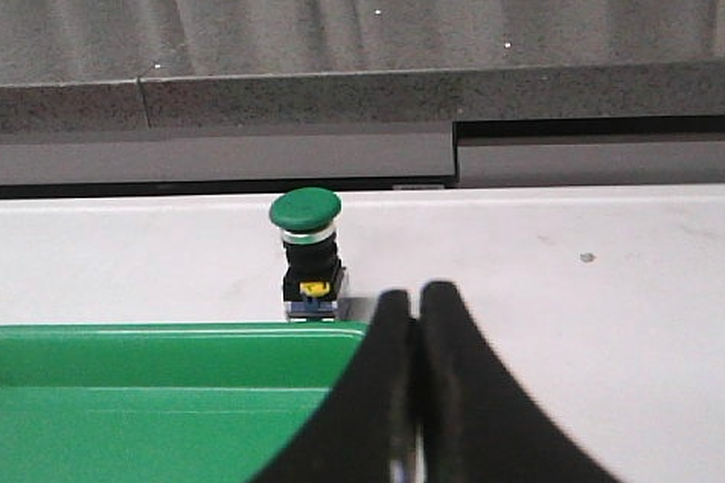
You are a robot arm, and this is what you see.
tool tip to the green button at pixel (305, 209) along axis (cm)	26
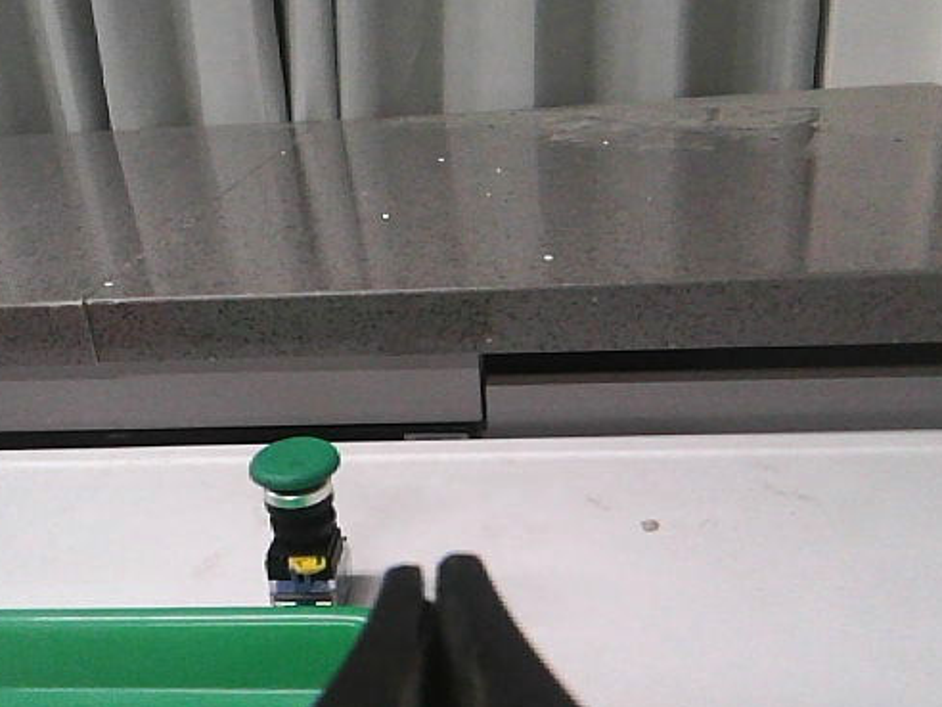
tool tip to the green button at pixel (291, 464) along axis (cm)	26
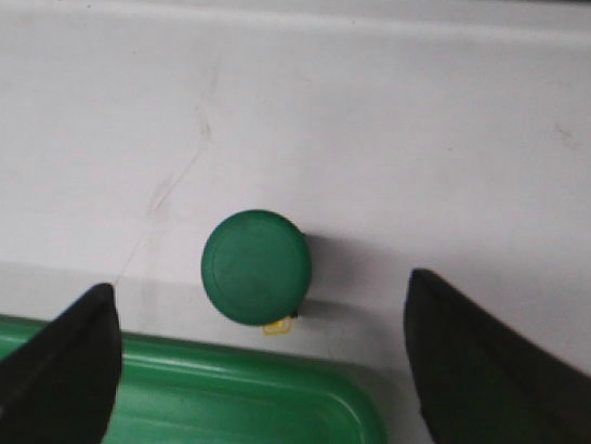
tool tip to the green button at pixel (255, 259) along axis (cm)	7
